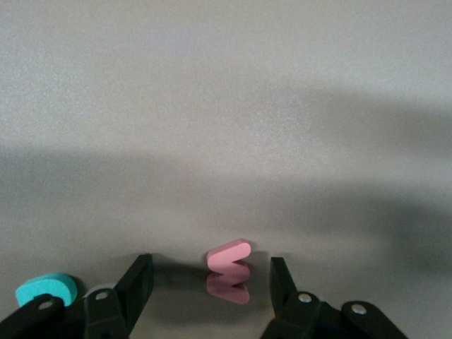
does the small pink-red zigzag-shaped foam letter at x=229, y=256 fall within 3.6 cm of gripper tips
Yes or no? Yes.
